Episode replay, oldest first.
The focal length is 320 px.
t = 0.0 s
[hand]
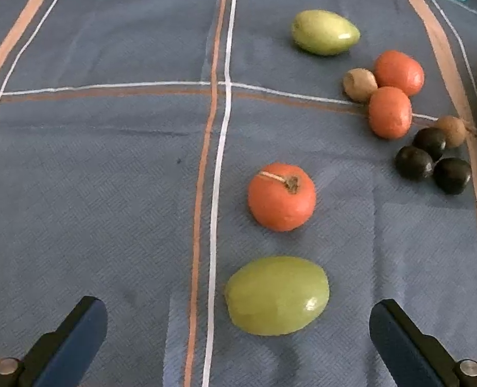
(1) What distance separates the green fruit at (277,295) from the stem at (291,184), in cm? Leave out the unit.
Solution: 5.6
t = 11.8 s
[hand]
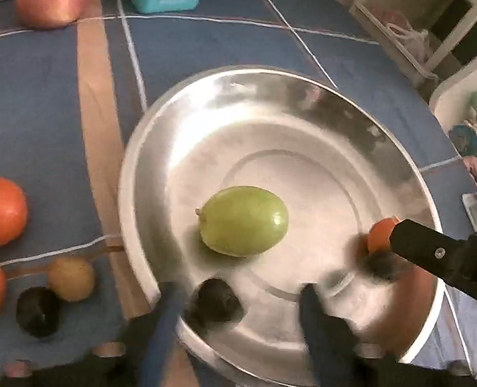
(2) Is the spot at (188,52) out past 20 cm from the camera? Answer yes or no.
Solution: yes
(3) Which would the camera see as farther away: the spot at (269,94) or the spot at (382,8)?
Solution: spot at (382,8)
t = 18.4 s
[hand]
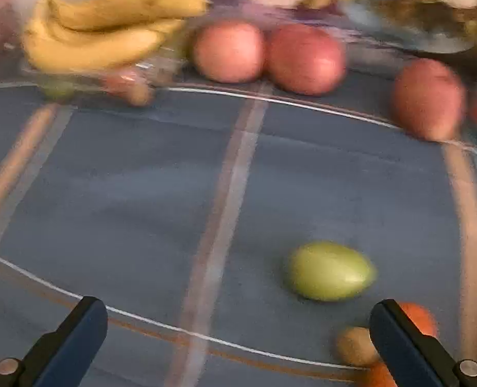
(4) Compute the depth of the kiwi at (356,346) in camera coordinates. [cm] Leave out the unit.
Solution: 16.5
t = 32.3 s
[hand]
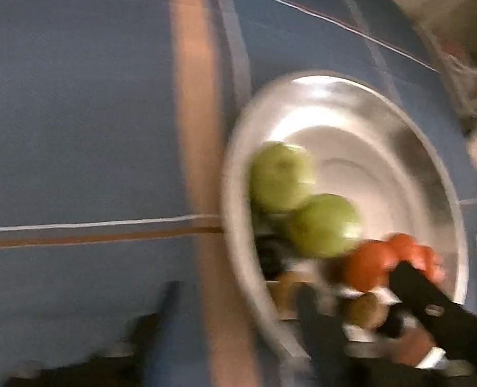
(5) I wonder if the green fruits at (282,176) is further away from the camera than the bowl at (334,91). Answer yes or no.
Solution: no
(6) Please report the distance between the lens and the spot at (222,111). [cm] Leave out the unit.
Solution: 19.8
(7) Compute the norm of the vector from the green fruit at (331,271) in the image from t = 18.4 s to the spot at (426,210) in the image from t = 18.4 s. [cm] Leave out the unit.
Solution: 11.7
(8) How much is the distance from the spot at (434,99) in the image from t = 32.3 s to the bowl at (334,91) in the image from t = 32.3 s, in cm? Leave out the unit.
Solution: 26.4
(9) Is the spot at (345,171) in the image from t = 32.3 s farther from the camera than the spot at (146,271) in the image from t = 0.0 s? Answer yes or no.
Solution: yes
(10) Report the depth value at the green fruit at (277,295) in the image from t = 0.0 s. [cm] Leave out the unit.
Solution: 13.9
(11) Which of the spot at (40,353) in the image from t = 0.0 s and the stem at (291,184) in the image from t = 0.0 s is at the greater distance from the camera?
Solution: stem at (291,184) in the image from t = 0.0 s
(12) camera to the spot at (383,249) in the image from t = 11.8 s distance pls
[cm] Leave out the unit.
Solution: 20.4
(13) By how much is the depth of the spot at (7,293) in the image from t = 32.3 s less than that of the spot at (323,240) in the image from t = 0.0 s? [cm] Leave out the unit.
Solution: 6.2
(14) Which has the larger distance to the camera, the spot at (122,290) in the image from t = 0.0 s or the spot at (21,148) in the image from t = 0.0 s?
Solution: spot at (21,148) in the image from t = 0.0 s
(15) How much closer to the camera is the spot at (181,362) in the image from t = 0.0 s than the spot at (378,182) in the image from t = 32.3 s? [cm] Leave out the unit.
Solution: 10.2
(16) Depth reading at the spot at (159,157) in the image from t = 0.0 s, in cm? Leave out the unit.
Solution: 19.4
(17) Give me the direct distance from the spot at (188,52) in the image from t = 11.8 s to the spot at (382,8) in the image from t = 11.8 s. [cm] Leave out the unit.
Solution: 47.2
